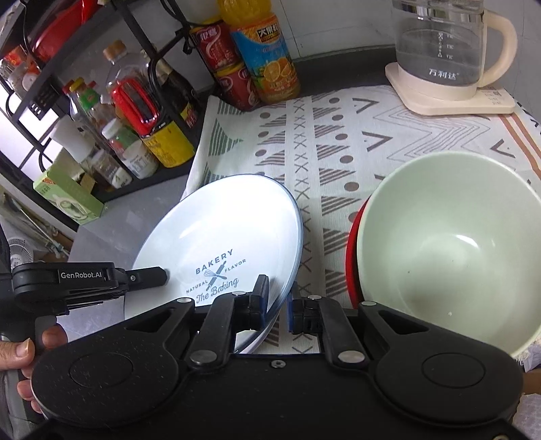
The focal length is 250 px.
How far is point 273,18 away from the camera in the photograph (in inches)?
11.40

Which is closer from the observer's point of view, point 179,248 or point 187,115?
point 179,248

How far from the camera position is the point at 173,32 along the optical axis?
12.96 inches

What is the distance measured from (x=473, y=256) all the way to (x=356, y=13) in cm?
43.2

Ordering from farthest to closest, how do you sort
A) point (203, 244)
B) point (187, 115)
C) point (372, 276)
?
point (187, 115)
point (203, 244)
point (372, 276)

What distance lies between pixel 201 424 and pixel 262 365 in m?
0.023

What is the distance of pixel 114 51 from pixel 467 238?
1.526ft

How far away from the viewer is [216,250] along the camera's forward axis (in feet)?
0.643

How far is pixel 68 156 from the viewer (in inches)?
15.39

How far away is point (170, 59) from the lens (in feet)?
1.206

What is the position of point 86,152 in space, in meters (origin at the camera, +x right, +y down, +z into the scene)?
(-0.377, -0.139, 0.374)

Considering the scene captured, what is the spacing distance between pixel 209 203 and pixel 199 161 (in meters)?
0.162

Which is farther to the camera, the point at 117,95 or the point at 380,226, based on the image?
the point at 117,95

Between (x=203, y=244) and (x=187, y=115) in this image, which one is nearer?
(x=203, y=244)

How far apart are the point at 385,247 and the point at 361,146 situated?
7.31 inches

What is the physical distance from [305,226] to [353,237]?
0.106 m

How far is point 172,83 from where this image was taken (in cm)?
33.6

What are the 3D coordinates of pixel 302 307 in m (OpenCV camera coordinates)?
(0.010, 0.034, 0.099)

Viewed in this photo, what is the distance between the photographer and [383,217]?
16.2 cm

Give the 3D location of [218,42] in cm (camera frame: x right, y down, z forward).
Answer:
(-9.8, -29.6, 32.9)

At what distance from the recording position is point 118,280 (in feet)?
0.500

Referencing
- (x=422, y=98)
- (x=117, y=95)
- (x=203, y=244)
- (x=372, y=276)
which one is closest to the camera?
(x=372, y=276)

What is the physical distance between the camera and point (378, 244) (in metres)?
0.161
